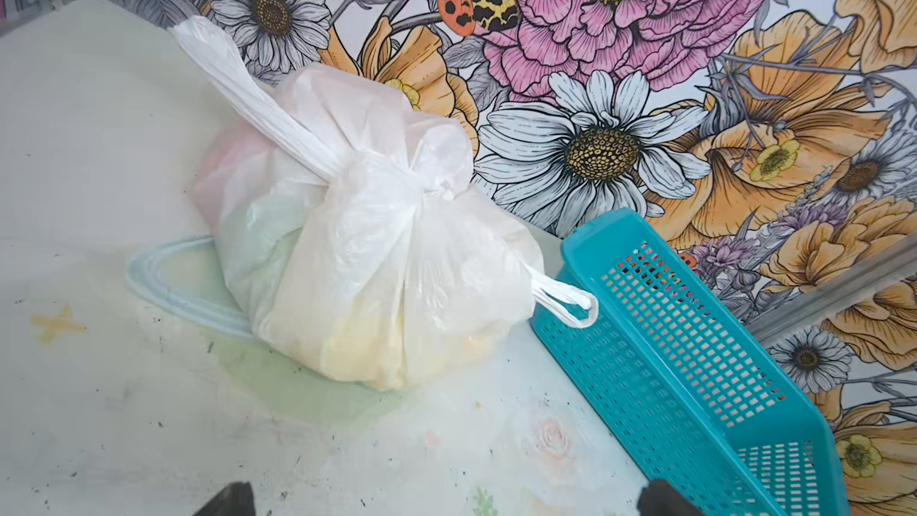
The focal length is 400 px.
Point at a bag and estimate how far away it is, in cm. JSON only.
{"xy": [382, 272], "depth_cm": 25.7}
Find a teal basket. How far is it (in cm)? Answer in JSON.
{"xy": [767, 456], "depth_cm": 48.3}
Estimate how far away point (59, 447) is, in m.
0.203
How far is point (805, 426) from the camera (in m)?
0.484
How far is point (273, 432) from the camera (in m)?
0.258
